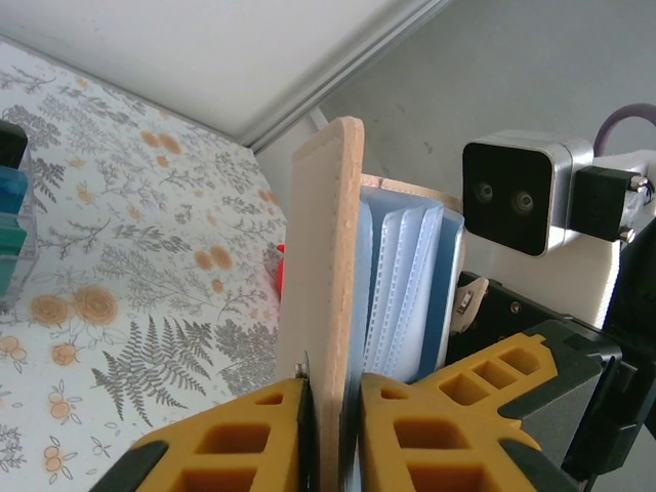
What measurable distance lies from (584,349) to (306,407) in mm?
96

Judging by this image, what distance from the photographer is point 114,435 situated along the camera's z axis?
319 millimetres

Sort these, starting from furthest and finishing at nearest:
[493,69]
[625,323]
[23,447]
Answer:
[493,69] > [23,447] > [625,323]

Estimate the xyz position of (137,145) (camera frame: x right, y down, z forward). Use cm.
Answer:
(-25.5, -13.9, 55.1)

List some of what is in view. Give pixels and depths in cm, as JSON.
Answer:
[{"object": "gripped cover", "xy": [323, 308], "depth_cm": 8.2}]

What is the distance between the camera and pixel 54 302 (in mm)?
337

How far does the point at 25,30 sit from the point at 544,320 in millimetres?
654

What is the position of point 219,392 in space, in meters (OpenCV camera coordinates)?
(-0.112, 0.158, 0.434)

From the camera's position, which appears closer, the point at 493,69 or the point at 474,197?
the point at 474,197

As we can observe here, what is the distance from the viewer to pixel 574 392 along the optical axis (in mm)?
109

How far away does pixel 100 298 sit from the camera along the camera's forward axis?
375 millimetres

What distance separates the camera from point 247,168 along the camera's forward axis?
80.9cm

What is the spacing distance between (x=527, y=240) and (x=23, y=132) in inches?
13.91

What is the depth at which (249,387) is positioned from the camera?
18.74 inches

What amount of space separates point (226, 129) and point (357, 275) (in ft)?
2.855

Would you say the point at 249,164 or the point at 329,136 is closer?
the point at 329,136

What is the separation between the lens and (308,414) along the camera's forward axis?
81 mm

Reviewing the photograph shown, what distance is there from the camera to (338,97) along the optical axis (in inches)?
34.86
